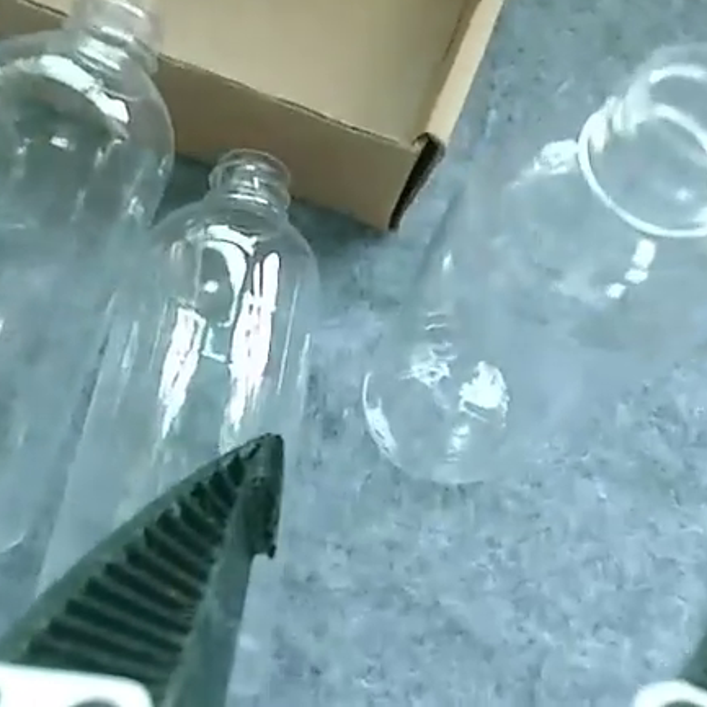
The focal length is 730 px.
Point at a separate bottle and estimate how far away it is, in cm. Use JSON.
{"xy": [570, 275], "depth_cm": 19.9}
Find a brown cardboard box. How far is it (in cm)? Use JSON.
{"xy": [327, 41], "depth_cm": 21.7}
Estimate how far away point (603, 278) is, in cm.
20.0
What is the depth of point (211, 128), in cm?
17.7
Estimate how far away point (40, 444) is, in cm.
15.9
